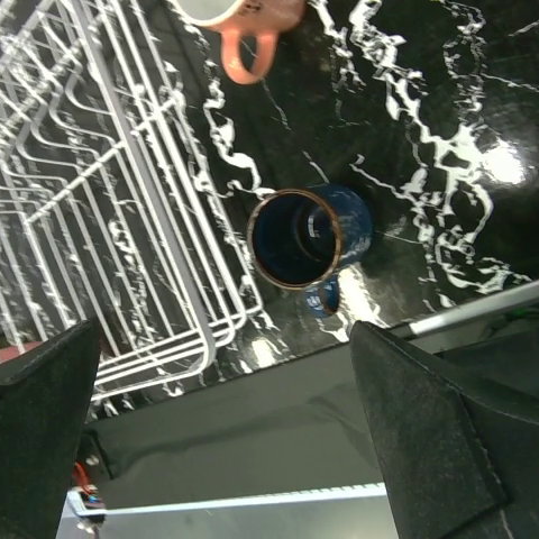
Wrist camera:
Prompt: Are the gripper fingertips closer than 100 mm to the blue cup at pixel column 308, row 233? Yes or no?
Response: No

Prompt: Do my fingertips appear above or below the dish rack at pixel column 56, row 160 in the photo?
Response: The fingertips appear below the dish rack at pixel column 56, row 160 in the photo.

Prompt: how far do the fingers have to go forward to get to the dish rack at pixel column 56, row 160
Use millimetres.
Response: 352 mm from the fingertips.

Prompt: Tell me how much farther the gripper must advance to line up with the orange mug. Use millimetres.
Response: It's 207 mm.

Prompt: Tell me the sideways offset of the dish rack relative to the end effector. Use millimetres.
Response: That's 199 mm to the left.

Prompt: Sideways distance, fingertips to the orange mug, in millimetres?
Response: Just about 8 mm to the right.

